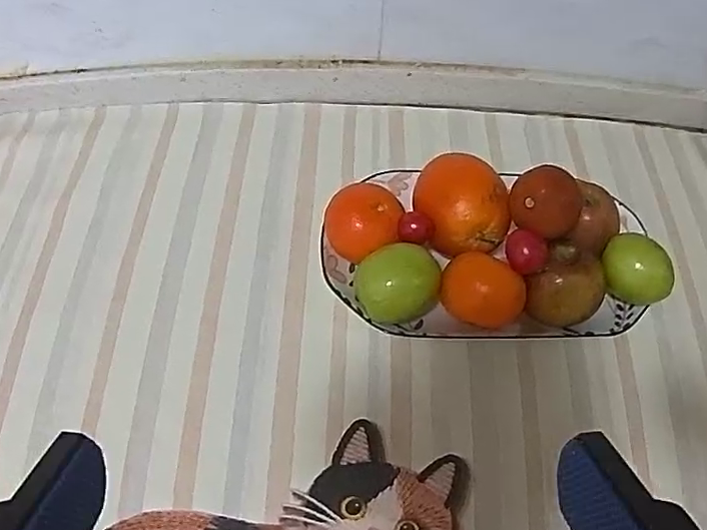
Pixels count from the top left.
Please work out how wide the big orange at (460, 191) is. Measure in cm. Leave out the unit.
6.9

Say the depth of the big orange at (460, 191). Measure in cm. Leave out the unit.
43.6

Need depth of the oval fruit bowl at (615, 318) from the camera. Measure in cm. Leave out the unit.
44.2

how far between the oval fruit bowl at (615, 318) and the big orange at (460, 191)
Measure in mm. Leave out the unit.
159

